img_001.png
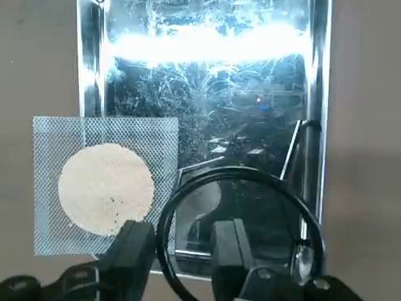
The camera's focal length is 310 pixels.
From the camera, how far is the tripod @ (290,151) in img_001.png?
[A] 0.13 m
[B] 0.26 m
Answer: [B]
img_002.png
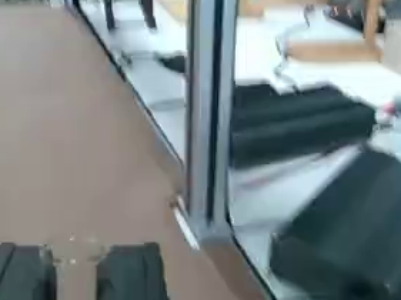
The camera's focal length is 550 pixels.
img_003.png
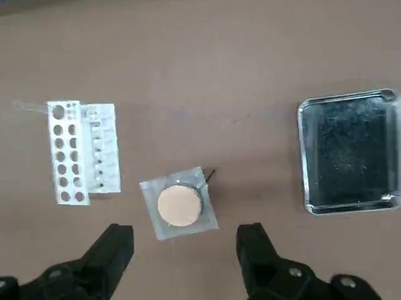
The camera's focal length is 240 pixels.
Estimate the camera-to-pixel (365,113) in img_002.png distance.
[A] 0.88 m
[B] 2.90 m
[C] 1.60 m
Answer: [A]
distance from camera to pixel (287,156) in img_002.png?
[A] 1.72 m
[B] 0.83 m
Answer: [B]
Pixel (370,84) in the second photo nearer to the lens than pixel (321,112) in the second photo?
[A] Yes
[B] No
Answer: [B]
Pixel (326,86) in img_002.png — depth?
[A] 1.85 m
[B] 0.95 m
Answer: [B]
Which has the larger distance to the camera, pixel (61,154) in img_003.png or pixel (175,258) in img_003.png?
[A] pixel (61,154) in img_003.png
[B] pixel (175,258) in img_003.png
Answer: [B]
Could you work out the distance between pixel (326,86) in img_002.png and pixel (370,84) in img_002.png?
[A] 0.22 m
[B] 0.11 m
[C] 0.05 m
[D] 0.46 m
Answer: [A]
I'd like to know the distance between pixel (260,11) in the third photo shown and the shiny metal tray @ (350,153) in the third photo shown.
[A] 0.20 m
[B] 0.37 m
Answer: [B]
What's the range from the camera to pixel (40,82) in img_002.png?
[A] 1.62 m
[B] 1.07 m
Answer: [B]
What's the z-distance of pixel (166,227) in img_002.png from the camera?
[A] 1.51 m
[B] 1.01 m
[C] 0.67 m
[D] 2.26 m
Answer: [C]
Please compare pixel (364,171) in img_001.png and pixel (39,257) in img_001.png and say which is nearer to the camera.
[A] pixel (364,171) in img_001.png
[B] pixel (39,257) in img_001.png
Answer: [A]
